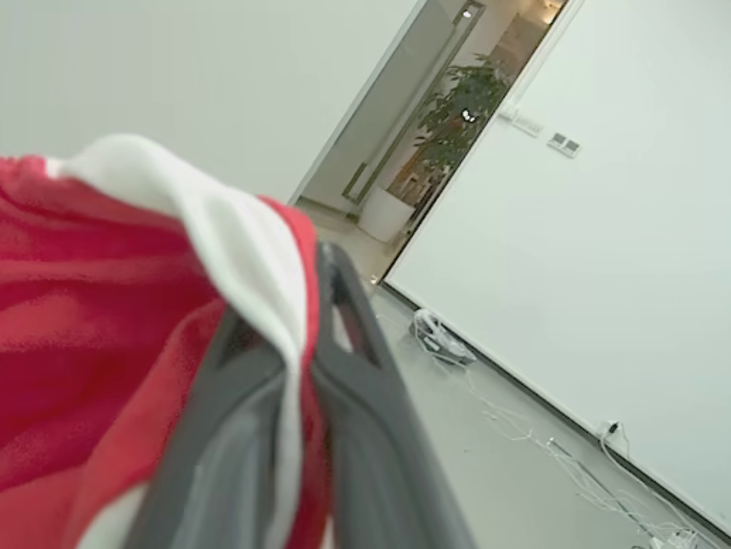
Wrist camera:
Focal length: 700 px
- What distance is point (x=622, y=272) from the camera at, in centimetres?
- 368.1 cm
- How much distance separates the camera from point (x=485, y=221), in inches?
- 156.8 in
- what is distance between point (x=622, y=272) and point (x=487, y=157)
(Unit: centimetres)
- 94.3 cm
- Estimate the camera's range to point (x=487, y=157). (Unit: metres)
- 3.998 m
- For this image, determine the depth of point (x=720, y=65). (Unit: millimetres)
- 3547 mm
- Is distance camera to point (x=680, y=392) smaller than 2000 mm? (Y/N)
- N
